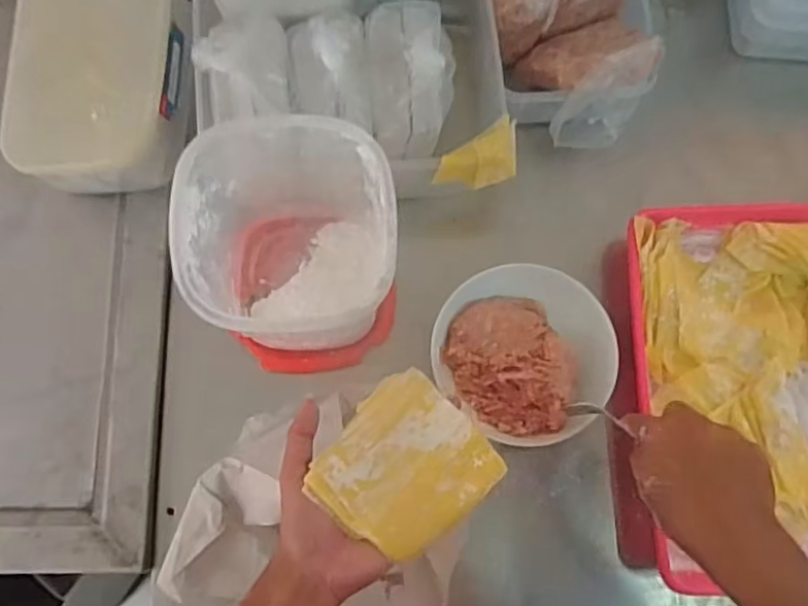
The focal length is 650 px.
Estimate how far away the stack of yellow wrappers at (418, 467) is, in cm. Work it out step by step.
Edge pixels: (463, 409), (345, 531)
Real size: about 12.9 cm
Size in the image = sqrt((463 - 345)^2 + (531 - 409)^2) = 170 px
Depth = focal length * real size / size in the image = 650 * 12.9 / 170 = 49.3 cm
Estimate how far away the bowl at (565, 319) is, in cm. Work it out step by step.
Edge pixels: (429, 356), (619, 356)
Real size: about 18.3 cm
Size in the image = 619 - 429 = 190 px
Depth = focal length * real size / size in the image = 650 * 18.3 / 190 = 62.6 cm
